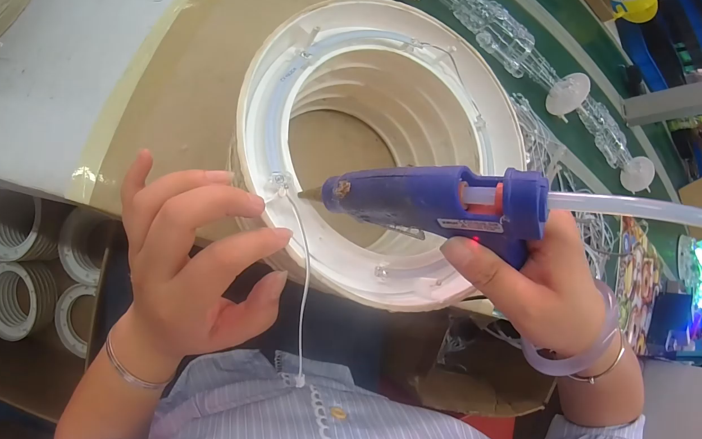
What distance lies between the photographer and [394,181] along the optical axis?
5.83 inches

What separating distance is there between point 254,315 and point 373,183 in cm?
8.6

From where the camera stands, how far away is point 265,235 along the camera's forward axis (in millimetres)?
155

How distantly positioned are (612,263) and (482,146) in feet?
2.02

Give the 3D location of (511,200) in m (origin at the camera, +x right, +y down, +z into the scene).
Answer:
(0.059, -0.008, 0.119)

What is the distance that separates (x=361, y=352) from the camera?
0.56 meters

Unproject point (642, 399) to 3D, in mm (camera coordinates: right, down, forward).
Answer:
(270, 150, 198)

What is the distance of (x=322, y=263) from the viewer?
0.21 m

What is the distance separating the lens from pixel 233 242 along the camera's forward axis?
142 millimetres

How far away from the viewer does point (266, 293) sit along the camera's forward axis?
161 millimetres

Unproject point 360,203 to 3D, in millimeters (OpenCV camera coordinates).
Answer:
(4, -8, 162)

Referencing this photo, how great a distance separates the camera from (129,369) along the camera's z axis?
0.17 m

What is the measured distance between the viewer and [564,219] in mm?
144

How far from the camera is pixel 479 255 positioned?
0.15 m

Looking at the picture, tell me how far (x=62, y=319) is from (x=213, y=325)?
95.0cm
